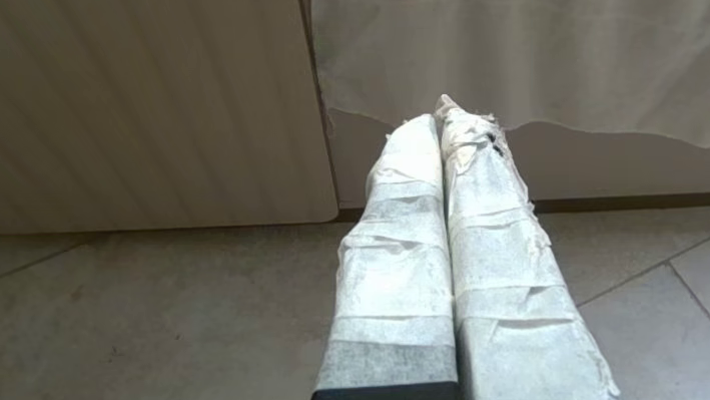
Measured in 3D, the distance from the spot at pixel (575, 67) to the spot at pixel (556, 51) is one inch.
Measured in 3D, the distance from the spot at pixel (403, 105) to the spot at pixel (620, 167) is eleven inches.
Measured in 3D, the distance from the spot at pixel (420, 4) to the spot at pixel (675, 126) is eleven inches.
